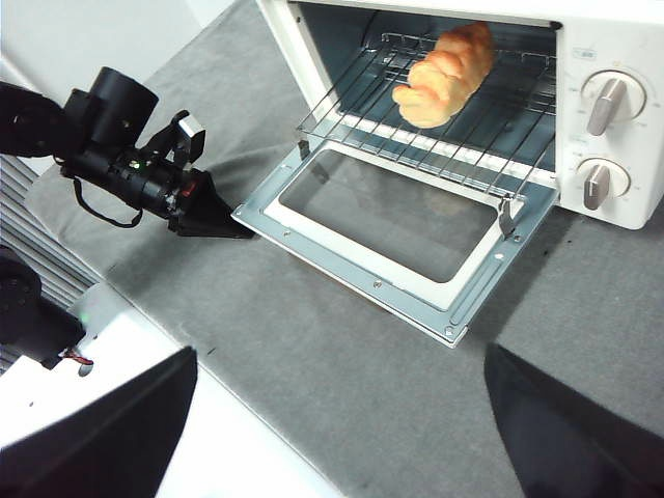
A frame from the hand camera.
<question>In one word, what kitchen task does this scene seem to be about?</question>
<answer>Baking</answer>
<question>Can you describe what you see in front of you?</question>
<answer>A white toaster oven sits on a grey surface with its door open and a twisted, golden piece of bread on its wire rack. On the left, a black robot arm reaches in with its tip near the corner of the open door. Two blurry dark shapes, likely your own gripper's fingers, show at the bottom of the view.</answer>
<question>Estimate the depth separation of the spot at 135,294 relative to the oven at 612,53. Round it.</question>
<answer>29 centimeters.</answer>
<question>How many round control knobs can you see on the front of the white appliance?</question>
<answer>Two knobs</answer>
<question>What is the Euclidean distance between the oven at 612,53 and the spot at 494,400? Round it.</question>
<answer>24 centimeters.</answer>
